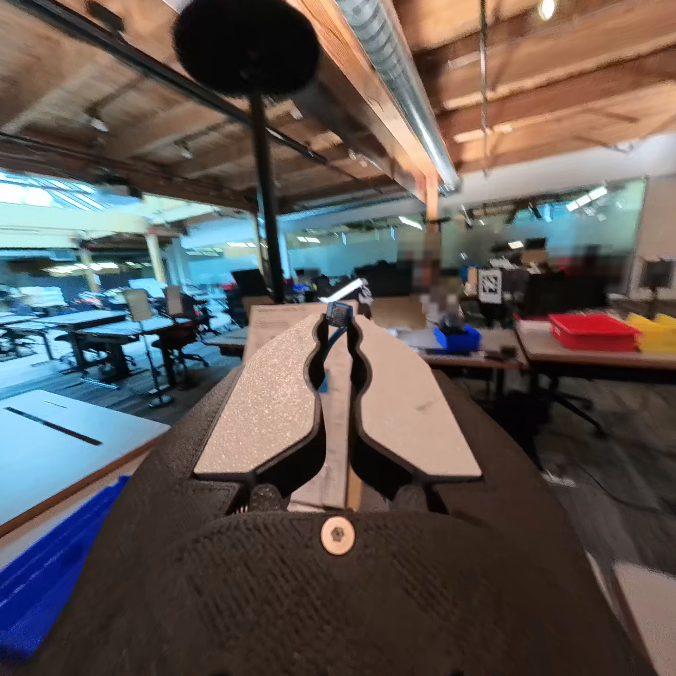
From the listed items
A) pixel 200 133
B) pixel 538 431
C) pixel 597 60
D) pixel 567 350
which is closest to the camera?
pixel 567 350

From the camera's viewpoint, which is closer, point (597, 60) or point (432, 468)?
point (432, 468)

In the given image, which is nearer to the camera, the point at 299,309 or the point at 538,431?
the point at 299,309

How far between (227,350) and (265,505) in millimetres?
2597

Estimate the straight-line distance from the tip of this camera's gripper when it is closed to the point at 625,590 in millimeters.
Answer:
727

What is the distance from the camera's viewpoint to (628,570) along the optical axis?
1.657 feet

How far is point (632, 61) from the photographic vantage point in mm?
3499

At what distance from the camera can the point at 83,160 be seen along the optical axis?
4475 mm

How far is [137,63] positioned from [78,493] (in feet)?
10.560

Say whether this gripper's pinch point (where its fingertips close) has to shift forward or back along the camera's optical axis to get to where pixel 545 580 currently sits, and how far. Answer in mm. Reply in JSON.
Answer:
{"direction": "back", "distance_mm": 99}

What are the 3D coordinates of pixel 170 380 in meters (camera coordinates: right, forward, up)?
(-2.068, 3.504, -0.524)

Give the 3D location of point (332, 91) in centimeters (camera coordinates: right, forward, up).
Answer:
(-4.6, 255.4, 222.1)

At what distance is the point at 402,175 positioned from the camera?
14.260 ft

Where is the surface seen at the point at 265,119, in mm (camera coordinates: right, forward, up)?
(-222, 867, 669)

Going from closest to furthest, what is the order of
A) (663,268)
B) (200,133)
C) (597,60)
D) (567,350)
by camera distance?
(567,350)
(663,268)
(597,60)
(200,133)

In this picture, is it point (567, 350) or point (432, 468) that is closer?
point (432, 468)

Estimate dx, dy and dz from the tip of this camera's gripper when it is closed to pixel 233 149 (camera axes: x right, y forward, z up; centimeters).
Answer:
(-180.8, 475.1, 324.6)

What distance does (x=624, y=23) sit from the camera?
268.5 centimetres

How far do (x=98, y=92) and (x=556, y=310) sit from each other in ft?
17.465

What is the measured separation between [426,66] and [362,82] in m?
1.399

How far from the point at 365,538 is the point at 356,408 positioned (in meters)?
0.034

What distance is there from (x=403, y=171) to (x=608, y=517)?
4619 mm

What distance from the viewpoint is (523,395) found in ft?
6.229

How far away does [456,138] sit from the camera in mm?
4626

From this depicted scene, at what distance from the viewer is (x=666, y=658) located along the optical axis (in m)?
0.397

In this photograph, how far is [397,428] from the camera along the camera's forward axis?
7.4cm

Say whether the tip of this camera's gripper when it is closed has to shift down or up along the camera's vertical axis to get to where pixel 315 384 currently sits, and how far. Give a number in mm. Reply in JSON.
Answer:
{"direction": "down", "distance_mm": 24}
